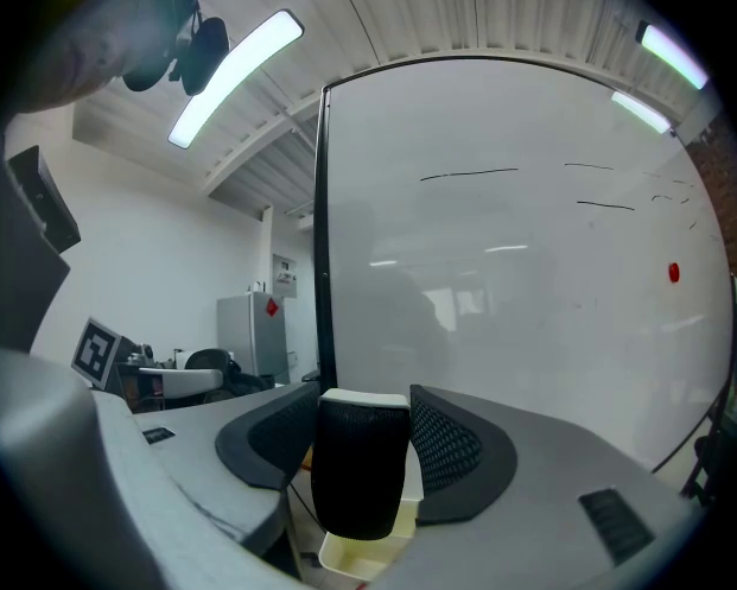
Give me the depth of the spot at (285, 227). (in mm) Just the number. 3007
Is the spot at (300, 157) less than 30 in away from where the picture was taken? no
